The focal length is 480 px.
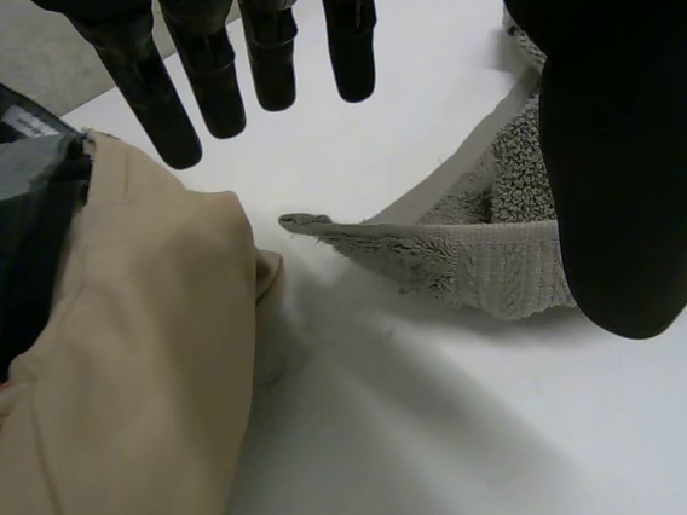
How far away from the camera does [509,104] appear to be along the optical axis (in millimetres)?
321

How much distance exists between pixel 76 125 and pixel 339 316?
0.50 metres

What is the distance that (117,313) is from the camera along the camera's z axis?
0.18 meters

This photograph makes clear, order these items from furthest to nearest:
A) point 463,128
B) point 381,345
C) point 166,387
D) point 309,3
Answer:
1. point 309,3
2. point 463,128
3. point 381,345
4. point 166,387

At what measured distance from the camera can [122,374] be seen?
166 mm

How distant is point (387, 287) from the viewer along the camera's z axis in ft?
0.83

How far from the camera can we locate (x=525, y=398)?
20.0cm

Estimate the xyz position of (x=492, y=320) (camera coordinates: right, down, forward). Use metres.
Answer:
(0.073, 0.031, 0.228)

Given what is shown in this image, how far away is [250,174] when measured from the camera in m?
0.35

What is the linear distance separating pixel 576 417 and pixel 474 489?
2.05 inches

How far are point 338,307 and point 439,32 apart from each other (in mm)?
302

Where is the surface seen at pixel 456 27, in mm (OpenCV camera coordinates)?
(102, -208, 423)

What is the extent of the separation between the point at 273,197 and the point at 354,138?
0.249ft

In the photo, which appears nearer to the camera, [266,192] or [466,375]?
[466,375]

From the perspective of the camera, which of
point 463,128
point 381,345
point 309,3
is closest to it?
point 381,345

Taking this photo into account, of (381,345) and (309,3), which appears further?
(309,3)

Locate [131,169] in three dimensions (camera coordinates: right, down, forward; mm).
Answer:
(-137, -57, 310)

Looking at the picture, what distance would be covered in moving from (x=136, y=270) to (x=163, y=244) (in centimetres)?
1.8

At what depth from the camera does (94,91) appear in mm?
627

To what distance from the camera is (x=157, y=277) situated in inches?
7.60

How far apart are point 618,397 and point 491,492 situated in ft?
0.22

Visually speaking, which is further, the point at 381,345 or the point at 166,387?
the point at 381,345

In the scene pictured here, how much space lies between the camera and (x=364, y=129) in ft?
1.15
